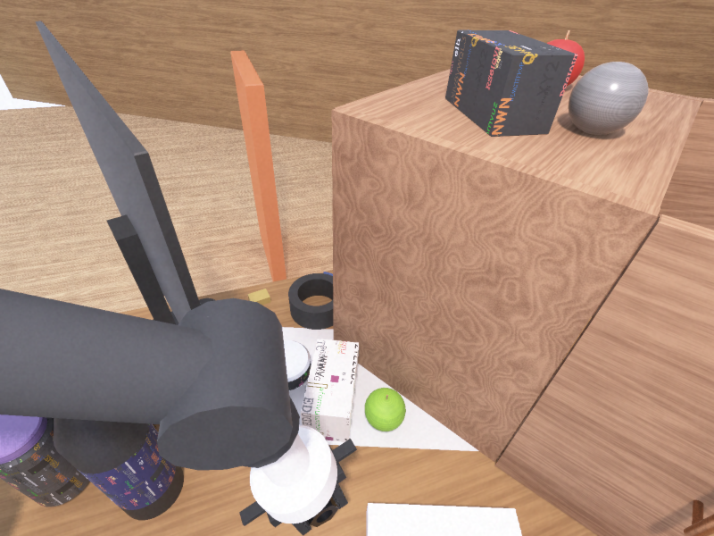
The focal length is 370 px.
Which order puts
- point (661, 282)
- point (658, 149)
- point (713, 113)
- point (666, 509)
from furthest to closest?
1. point (713, 113)
2. point (666, 509)
3. point (658, 149)
4. point (661, 282)

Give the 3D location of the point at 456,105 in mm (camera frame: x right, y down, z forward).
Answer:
(117, -191, 440)

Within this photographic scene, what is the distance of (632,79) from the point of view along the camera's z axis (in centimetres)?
34.2

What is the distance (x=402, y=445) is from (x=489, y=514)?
143mm

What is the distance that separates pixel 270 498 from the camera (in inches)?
12.89

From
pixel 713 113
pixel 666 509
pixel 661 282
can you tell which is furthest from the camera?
pixel 713 113

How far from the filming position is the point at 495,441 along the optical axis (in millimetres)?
523

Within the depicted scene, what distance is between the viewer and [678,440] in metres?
0.34

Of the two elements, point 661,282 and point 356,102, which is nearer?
point 661,282

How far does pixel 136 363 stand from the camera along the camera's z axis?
7.93 inches

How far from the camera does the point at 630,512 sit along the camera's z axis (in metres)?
0.43

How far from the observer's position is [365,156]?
42.2 centimetres

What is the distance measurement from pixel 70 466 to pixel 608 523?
0.67 meters

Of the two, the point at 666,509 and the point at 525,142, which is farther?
the point at 666,509

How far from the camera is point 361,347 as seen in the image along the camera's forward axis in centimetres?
63.4

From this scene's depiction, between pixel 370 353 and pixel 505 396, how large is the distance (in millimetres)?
228

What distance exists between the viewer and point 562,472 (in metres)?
0.46

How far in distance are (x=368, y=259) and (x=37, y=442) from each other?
44.1 cm

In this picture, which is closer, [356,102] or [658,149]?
[658,149]

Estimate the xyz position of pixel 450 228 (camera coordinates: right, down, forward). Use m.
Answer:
(0.099, -0.042, 0.395)

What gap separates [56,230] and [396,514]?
2632 millimetres

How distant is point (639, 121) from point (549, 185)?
227 millimetres

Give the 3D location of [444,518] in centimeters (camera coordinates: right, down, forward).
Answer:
(10.8, 30.8, 46.0)
